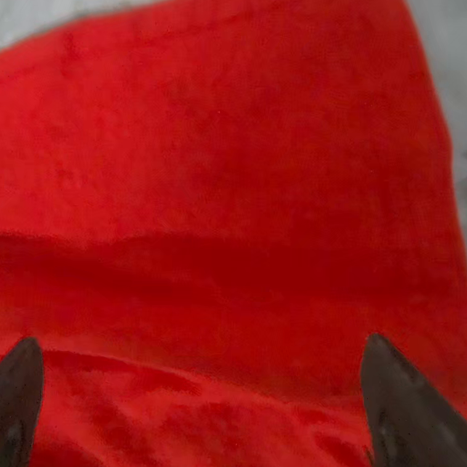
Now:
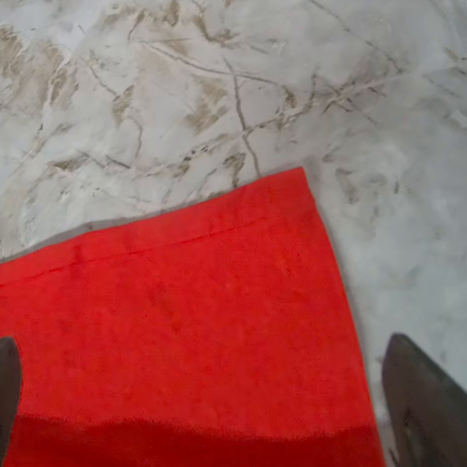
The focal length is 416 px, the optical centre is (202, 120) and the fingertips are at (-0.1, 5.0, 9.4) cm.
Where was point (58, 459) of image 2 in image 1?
[57, 278]
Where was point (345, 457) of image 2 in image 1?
[420, 262]
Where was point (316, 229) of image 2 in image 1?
[391, 5]
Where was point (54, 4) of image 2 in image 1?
out of view
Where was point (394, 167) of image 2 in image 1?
out of view
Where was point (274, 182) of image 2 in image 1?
out of view
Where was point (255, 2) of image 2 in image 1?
out of view
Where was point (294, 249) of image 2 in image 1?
[360, 30]
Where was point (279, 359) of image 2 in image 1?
[338, 159]
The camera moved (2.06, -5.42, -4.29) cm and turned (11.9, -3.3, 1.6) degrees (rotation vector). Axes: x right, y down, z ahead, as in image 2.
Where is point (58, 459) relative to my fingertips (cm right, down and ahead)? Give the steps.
Same point in image 1: (57, 278)
Lens distortion: small, but non-square pixels can throw off triangulation
Estimated depth ≈ 18.1 cm
Right of the camera ≈ -6.3 cm
Down from the camera ≈ 13.9 cm
Offset = (right, down, depth) − fingertips = (-6.3, 13.9, 18.1) − (-0.1, 5.0, 9.4) = (-6.2, 8.9, 8.7) cm
Between the fingers? no
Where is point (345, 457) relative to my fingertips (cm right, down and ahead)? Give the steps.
Same point in image 1: (420, 262)
Lens distortion: small
Without the rotation = (420, 262) rotated by (-11.9, 3.3, -1.6) degrees = (482, 367)
Shift in x = 482 − 345 = 137 px
Pixels from centre = 482 − 202 = 280 px
Depth = (focal length × move right − pixels from centre × move ahead) ÷ shift = (416 × 2.06 − 280 × (-4.29)) ÷ 137 = (856.96 − (-1201.2)) ÷ 137 = 2058.16 ÷ 137 = 15.0 cm
Right of the camera ≈ 5.2 cm
Down from the camera ≈ 11.4 cm
Offset = (right, down, depth) − fingertips = (5.2, 11.4, 15.0) − (-0.1, 5.0, 9.4) = (5.3, 6.4, 5.6) cm
Between the fingers? no
